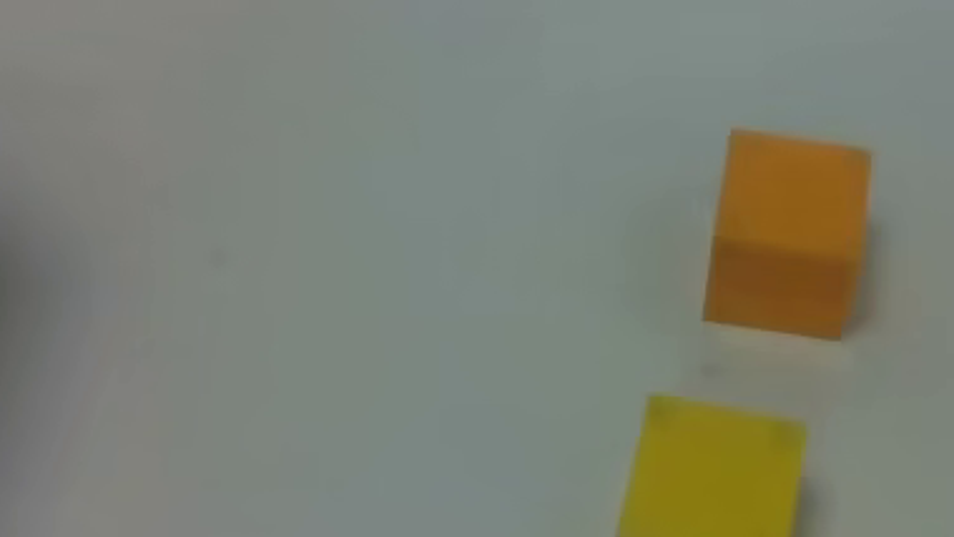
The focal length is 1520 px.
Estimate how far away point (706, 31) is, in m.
0.53
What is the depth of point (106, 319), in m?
0.44
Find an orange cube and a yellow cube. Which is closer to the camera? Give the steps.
Orange cube: at (787, 232), depth ≈ 41.5 cm
Yellow cube: at (709, 518), depth ≈ 36.1 cm
Depths: 36.1 < 41.5
Closer to the camera: yellow cube
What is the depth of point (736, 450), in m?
0.37
